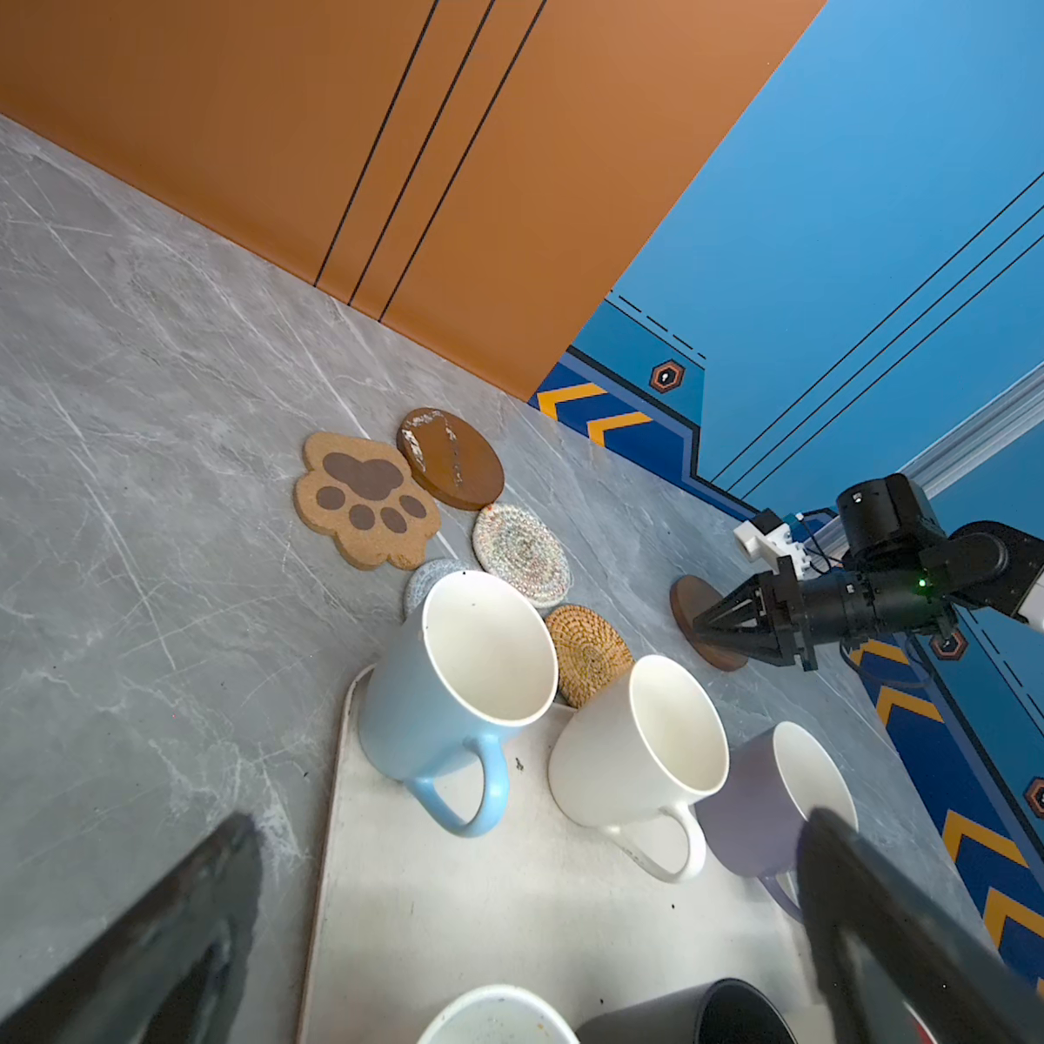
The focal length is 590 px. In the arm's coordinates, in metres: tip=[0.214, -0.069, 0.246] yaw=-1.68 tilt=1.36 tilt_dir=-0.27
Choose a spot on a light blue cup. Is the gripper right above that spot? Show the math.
Light blue cup: at (492, 676)
Going straight down, the gripper lands: below the picture
Gap right in the picture ≈ 0.100 m
Gap up in the picture ≈ 0.162 m
Picture right, in the arm's axes = (cos(yaw), sin(yaw)) = (cos(-1.68), sin(-1.68)) = (-0.109, -0.994)
Picture up, in the arm's axes = (-sin(yaw), cos(yaw)) = (0.994, -0.109)
Move = gap right × picture right + gap up × picture up = 0.100 × (-0.109, -0.994) + 0.162 × (0.994, -0.109) = (0.150, -0.117) m
New position = tip + move = (0.214, -0.069) + (0.150, -0.117) = (0.364, -0.186) m
Length of the move = √(0.150² + (-0.117)²) = 0.190 m
Lined up (within 0.02 m)? 0.190 ≥ 0.02, so no
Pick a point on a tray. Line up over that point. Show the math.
Tray: at (532, 907)
Going straight down, the gripper lands: below the picture
Gap right in the picture ≈ 0.173 m
Gap up in the picture ≈ 0.075 m
Picture right, in the arm's axes = (cos(yaw), sin(yaw)) = (cos(-1.68), sin(-1.68)) = (-0.109, -0.994)
Picture up, in the arm's axes = (-sin(yaw), cos(yaw)) = (0.994, -0.109)
Move = gap right × picture right + gap up × picture up = 0.173 × (-0.109, -0.994) + 0.075 × (0.994, -0.109) = (0.056, -0.180) m
New position = tip + move = (0.214, -0.069) + (0.056, -0.180) = (0.270, -0.249) m
Length of the move = √(0.056² + (-0.180)²) = 0.189 m
Lined up before the move (within 0.02 m)? 0.189 ≥ 0.02, so no
